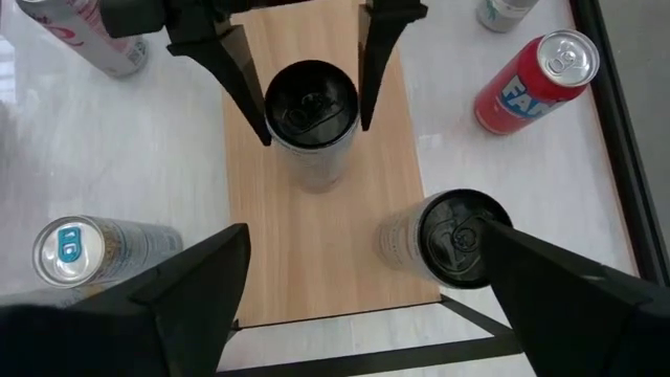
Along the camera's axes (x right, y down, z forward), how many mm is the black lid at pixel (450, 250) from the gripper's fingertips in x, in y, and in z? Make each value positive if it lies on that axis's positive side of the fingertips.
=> (52, 16, 77)
